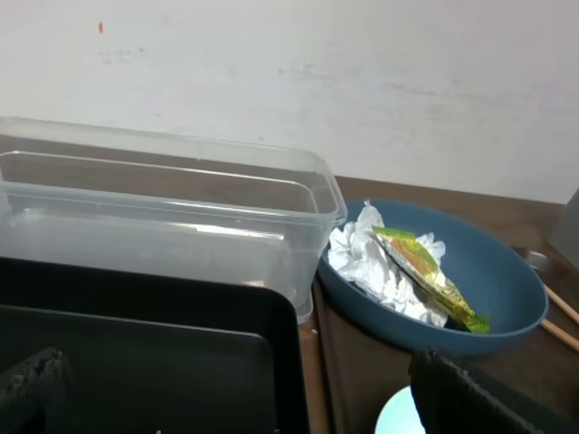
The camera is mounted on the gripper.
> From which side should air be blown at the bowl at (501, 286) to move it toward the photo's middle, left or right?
right
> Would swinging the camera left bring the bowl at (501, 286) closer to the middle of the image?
no
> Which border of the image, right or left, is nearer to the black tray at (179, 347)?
left
